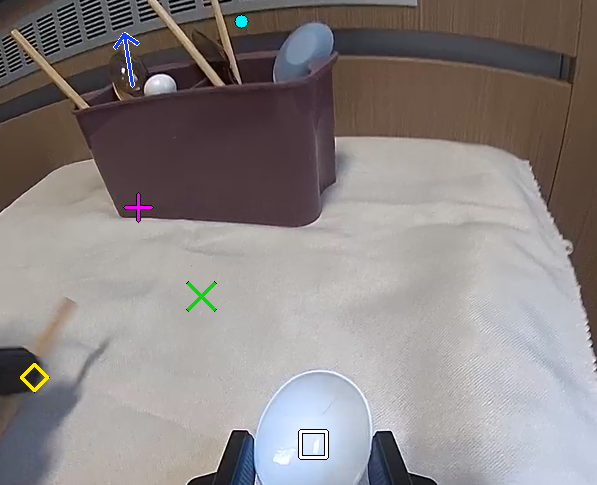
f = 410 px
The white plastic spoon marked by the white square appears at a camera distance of 116 mm.
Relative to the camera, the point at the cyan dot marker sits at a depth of 364 mm.
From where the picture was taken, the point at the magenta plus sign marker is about 318 mm away.
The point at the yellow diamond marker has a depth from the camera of 156 mm.
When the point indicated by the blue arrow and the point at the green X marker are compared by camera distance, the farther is the point indicated by the blue arrow.
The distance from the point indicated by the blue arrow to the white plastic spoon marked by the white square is 450 mm.
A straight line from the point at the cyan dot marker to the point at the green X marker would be 283 mm long.
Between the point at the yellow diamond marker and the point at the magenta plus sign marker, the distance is 184 mm.
